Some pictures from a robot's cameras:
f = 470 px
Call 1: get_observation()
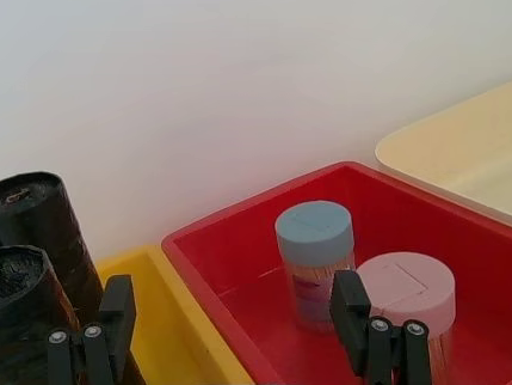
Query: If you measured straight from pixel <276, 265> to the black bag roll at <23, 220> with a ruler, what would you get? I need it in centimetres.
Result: around 23.2 cm
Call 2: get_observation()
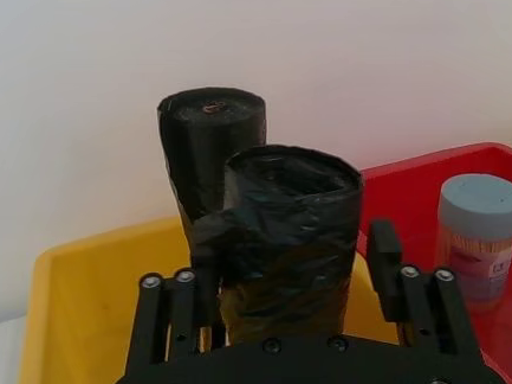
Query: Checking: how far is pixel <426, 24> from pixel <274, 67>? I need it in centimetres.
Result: around 13.6 cm
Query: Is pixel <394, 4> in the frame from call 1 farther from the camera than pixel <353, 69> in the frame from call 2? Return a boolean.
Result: true
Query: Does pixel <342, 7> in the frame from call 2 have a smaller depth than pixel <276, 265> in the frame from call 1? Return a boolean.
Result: true
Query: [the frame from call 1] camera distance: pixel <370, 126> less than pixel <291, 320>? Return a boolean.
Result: false
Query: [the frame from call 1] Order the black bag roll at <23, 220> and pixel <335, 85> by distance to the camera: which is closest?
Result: the black bag roll at <23, 220>
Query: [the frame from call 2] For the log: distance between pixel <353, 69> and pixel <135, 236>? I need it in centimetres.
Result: around 20.5 cm
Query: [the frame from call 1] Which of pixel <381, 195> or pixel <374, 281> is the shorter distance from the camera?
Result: pixel <374, 281>
